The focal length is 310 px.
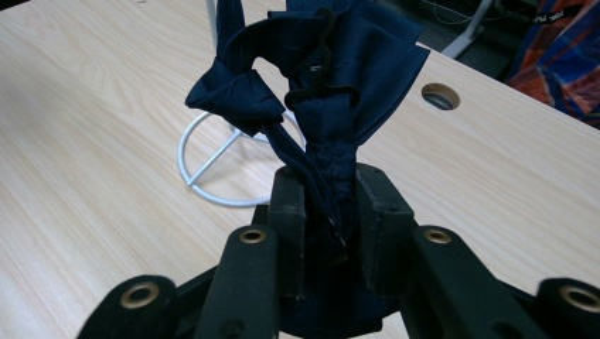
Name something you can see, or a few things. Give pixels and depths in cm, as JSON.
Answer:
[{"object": "bunched dark-blue cloth", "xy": [319, 78], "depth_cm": 8.9}]

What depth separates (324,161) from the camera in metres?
0.09

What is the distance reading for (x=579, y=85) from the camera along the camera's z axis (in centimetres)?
71.0

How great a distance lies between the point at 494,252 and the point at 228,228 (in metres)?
0.25

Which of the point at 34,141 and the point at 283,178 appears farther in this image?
the point at 34,141

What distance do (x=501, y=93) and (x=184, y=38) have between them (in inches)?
16.99

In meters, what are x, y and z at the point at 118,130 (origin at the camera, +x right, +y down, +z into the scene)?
(-0.197, -0.042, 0.332)

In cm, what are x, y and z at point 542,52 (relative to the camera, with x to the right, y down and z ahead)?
(62.5, -29.9, 78.5)

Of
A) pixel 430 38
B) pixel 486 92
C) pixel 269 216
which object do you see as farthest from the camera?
pixel 430 38

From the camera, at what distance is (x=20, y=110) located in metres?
0.34

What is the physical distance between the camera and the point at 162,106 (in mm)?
354

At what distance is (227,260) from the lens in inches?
2.42

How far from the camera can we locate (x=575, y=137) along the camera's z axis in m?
0.37

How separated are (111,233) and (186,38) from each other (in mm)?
283

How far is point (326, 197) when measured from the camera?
0.291 feet

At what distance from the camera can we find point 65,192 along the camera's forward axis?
0.29 metres

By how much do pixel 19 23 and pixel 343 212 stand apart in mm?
562
